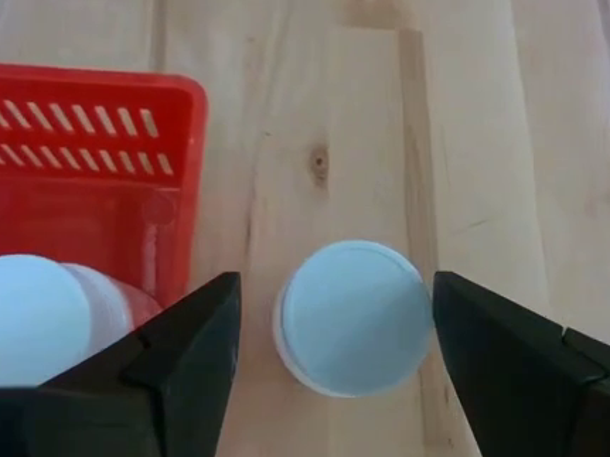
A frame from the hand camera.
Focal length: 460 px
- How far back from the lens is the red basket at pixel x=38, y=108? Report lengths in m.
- Around 0.144 meters.
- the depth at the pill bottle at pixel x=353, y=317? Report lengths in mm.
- Around 105 millimeters.
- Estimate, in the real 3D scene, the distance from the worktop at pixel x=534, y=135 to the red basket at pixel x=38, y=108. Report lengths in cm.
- They're about 19.4 centimeters apart.
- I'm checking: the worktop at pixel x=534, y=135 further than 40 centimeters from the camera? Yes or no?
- no
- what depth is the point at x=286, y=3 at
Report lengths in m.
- 0.210 meters.
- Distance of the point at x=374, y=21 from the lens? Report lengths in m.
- 0.210 meters from the camera.
